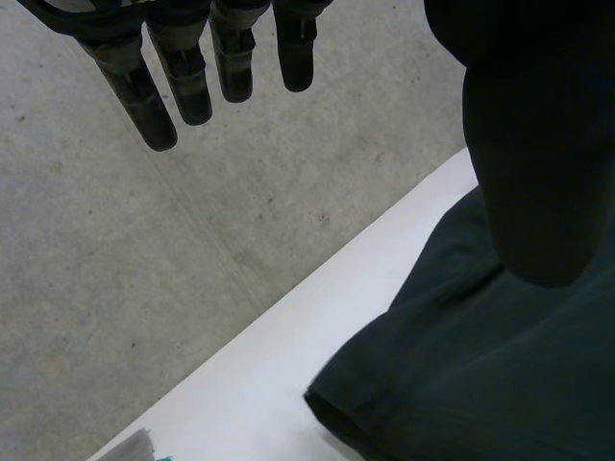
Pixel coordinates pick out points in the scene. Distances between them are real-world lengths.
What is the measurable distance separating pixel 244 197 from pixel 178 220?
0.424 ft

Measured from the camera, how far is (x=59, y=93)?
59.9 cm

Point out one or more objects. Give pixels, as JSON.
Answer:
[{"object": "dark cloth", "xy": [480, 384]}]

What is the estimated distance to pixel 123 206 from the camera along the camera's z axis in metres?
0.63

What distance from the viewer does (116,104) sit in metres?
0.63

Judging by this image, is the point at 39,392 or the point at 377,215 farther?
the point at 377,215

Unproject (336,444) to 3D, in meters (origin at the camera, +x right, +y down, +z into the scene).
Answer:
(0.022, 0.167, 0.297)

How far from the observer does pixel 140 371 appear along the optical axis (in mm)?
619

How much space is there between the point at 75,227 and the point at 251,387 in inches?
15.10

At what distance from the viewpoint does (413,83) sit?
922 millimetres

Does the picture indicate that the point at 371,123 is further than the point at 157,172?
Yes

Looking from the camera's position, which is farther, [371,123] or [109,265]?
[371,123]

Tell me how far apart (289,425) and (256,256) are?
0.40 meters

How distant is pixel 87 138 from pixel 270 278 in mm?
393

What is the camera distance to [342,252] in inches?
30.19

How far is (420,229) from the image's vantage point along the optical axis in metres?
0.61

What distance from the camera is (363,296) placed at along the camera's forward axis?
0.51 meters

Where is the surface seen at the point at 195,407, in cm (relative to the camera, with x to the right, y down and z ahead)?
(-15.4, 23.8, 51.3)
